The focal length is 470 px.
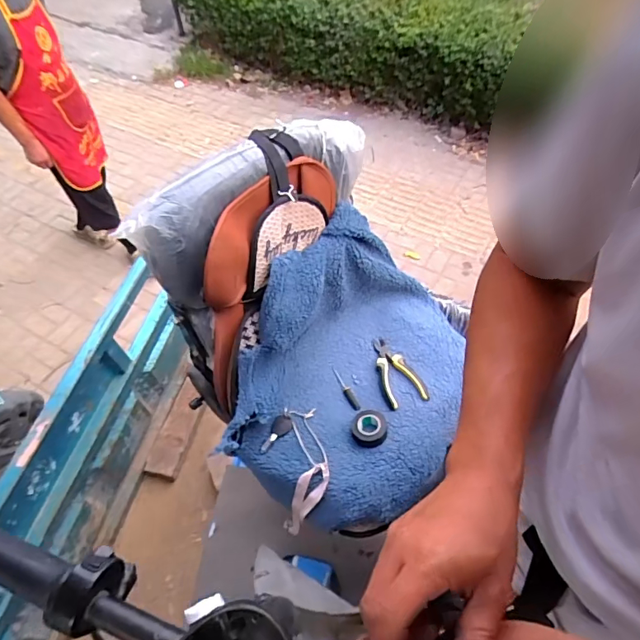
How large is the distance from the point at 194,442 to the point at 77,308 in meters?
1.43

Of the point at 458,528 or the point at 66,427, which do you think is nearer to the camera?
the point at 458,528

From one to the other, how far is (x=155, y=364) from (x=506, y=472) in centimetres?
118.6

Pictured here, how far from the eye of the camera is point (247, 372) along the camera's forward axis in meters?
0.75

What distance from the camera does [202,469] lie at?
1323 mm

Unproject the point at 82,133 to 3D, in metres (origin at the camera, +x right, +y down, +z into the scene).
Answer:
(-1.032, -0.813, 2.027)

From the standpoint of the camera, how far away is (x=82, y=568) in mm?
352

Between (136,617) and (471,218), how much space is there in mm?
2720

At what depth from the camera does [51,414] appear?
3.175ft

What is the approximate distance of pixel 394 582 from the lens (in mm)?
283

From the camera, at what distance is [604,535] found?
1.073 ft

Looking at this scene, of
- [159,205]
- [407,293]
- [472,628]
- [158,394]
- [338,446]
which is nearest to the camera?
[472,628]

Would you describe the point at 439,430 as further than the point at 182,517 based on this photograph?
No

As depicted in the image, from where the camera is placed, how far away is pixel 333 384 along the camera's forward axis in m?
0.87

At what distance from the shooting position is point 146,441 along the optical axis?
1.35 m

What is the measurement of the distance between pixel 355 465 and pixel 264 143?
521 millimetres

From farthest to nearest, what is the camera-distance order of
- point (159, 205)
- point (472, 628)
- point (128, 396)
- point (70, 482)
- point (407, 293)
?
point (128, 396)
point (70, 482)
point (407, 293)
point (159, 205)
point (472, 628)

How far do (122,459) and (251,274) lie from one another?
81.4 cm

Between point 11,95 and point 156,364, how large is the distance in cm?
129.4

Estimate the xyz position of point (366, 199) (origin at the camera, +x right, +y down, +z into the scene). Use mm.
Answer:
(278, -722, 2783)

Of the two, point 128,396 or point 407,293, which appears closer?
point 407,293

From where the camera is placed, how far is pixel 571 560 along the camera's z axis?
1.154 ft

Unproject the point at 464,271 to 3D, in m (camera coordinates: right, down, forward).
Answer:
(0.770, -0.257, 2.477)
